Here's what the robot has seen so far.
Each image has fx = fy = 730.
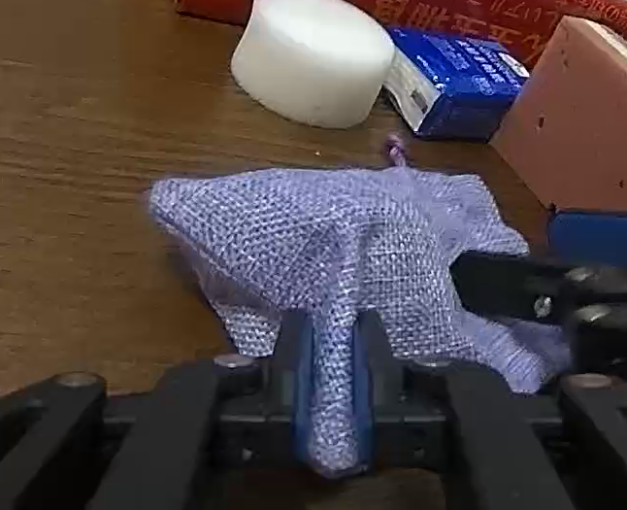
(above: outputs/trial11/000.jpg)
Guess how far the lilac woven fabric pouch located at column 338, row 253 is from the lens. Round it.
About 6 inches from the camera.
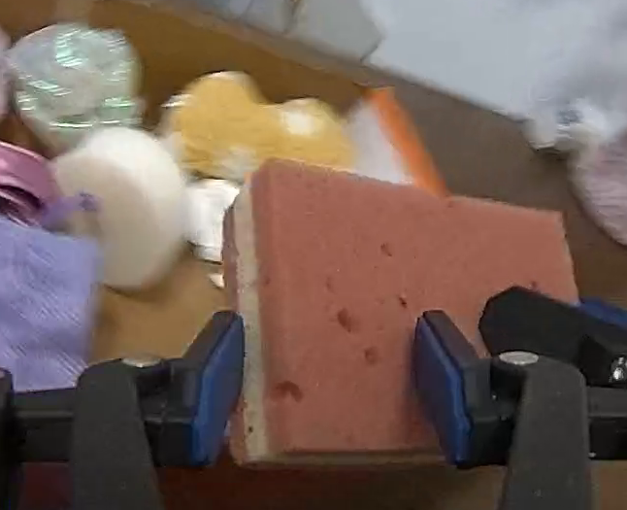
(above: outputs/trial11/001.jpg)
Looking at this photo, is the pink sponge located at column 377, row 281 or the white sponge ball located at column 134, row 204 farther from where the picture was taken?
I think the white sponge ball.
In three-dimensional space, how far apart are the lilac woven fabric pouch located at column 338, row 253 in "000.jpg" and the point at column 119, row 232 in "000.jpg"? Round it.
It's about 3 inches.
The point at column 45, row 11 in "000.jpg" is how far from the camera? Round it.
Somewhere near 10 inches.
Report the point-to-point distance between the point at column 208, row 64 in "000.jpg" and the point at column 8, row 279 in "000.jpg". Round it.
Just about 5 inches.
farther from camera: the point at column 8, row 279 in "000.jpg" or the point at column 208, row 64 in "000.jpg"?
It would be the point at column 208, row 64 in "000.jpg".
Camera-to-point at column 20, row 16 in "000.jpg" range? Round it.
10 inches, roughly.
